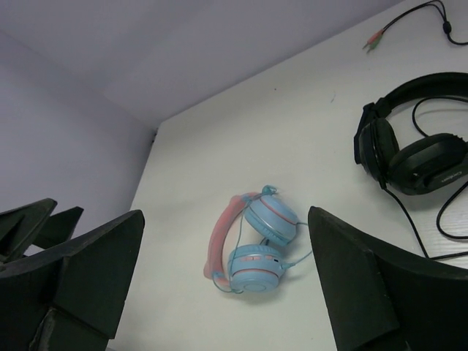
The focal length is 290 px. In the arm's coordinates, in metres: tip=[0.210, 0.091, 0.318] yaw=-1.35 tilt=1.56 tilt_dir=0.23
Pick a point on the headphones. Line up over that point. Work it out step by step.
Headphones: at (256, 266)
Going straight down, the gripper lands at: (399, 321)
Error right in the picture ≈ -0.146 m
Error up in the picture ≈ 0.081 m
Picture right, in the arm's axes = (cos(yaw), sin(yaw)) = (cos(-1.35), sin(-1.35)) = (0.219, -0.976)
Picture up, in the arm's axes = (-sin(yaw), cos(yaw)) = (0.976, 0.219)
Move = error right × picture right + error up × picture up = -0.146 × (0.219, -0.976) + 0.081 × (0.976, 0.219) = (0.047, 0.160) m
Target = tip + move = (0.210, 0.091) + (0.047, 0.160) = (0.257, 0.251) m
Length of the move = √(0.047² + 0.160²) = 0.167 m
Lined up already (within 0.02 m)? 0.167 ≥ 0.02, so no
